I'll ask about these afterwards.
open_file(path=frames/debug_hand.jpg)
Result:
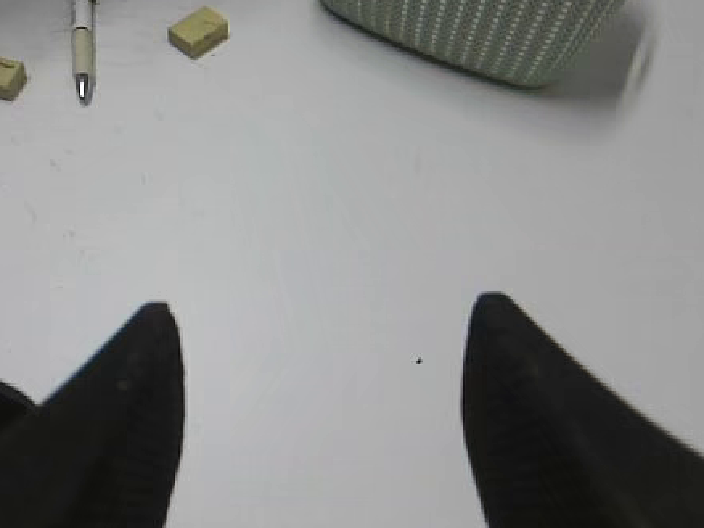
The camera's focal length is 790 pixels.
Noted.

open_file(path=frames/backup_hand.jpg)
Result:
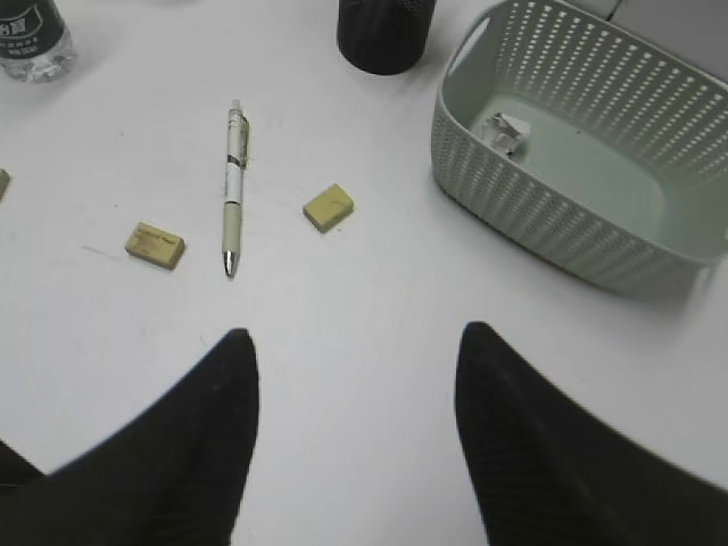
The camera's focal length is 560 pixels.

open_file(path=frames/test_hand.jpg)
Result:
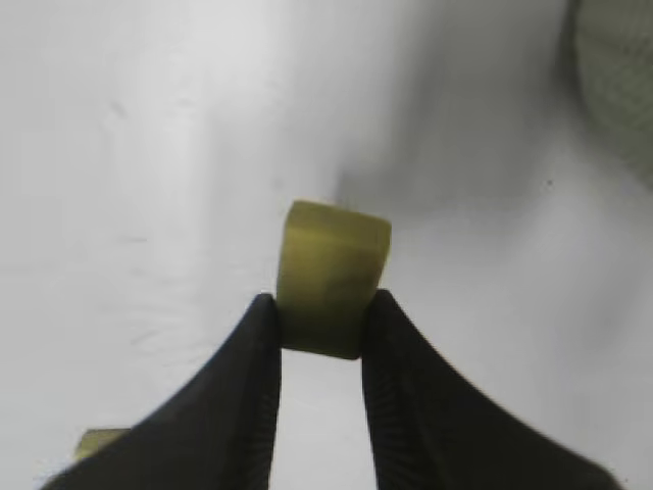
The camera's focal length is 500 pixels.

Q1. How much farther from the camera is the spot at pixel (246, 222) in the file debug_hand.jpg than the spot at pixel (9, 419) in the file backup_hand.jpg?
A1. 73mm.

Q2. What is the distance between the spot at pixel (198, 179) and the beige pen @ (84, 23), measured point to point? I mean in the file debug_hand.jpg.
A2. About 132mm.

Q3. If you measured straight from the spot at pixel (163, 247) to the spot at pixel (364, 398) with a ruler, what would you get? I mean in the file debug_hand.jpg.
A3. About 125mm.

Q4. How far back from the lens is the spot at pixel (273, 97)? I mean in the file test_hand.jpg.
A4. About 150mm.

